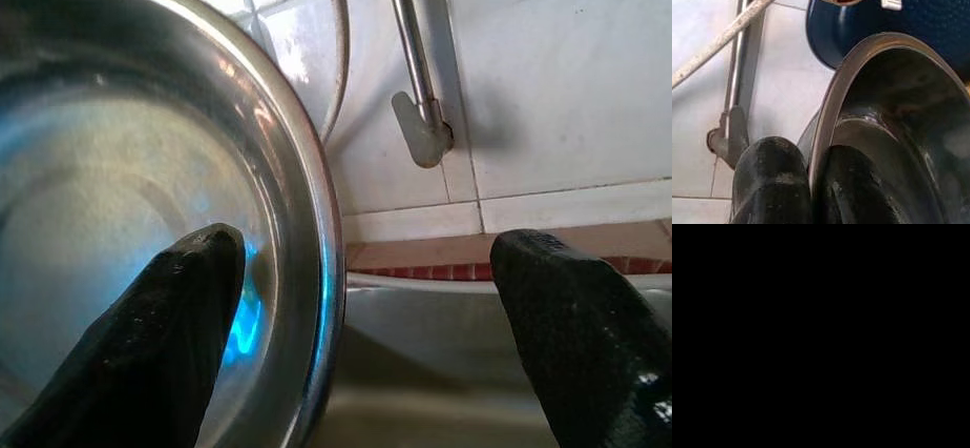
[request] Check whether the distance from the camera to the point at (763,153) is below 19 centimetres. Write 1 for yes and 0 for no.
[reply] 1
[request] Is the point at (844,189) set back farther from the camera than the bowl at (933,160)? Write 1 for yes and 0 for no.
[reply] 0
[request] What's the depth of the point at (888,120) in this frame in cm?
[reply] Roughly 20.9 centimetres from the viewpoint.
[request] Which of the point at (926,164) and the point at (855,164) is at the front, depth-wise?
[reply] Looks like the point at (855,164).
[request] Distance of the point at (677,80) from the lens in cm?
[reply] 39.5 centimetres, roughly.
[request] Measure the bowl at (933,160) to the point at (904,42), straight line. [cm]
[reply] It comes to 7.7 centimetres.
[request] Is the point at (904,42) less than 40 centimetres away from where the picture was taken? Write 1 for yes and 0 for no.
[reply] 1
